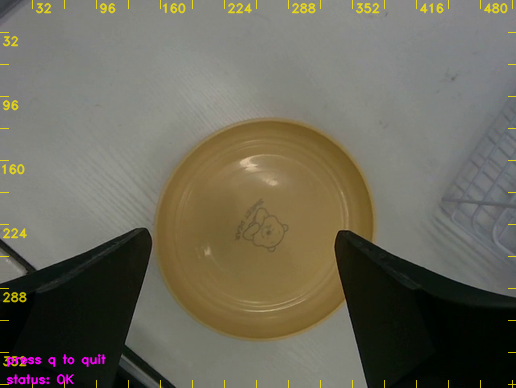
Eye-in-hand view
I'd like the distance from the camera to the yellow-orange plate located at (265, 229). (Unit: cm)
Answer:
29.6 cm.
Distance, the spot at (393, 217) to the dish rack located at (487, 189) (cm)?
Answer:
11.3 cm.
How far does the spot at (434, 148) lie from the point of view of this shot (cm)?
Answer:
32.0 cm.
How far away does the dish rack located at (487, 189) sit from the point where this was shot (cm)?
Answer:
33.5 cm.
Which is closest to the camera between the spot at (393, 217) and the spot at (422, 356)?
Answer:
The spot at (422, 356).
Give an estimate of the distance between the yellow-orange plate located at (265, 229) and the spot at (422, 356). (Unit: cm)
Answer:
22.4 cm.
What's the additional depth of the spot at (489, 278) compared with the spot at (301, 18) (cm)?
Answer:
6.7 cm.
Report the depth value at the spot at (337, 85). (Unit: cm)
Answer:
29.6 cm.
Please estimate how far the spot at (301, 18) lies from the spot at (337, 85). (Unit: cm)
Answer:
6.9 cm.
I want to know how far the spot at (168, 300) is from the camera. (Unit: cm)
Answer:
29.1 cm.
